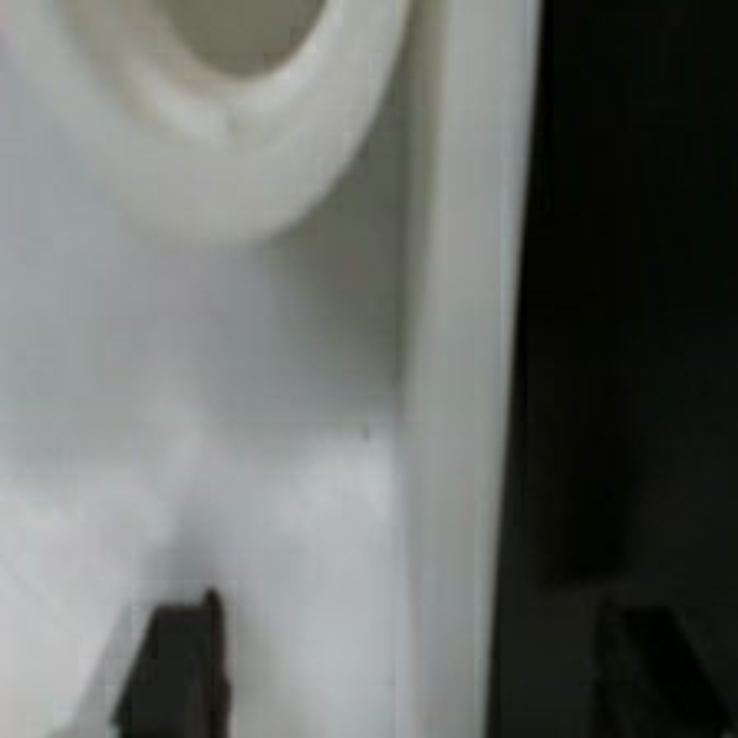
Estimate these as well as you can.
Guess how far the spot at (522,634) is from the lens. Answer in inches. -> 3.8 inches.
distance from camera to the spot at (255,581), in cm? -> 8.8 centimetres.
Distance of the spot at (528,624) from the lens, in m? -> 0.095 metres.
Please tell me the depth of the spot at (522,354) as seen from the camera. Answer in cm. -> 8.3 centimetres.
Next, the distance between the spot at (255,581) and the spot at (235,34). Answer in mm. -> 49 millimetres.
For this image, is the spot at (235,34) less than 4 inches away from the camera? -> Yes.
